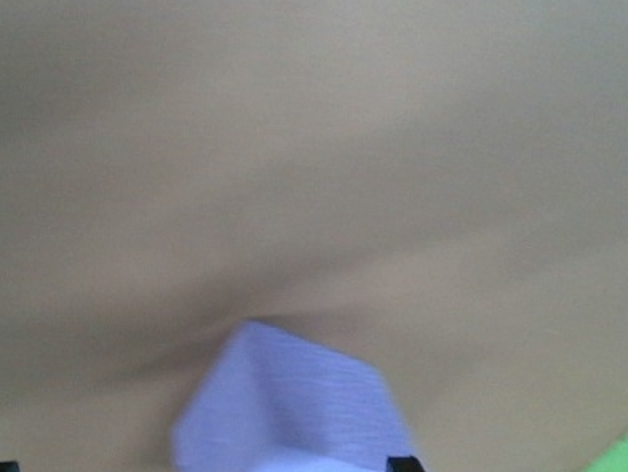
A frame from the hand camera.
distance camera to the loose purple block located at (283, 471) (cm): 17.9
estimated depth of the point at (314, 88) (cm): 18.4
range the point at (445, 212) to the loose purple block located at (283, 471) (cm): 10.1
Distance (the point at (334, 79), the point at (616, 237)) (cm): 13.0
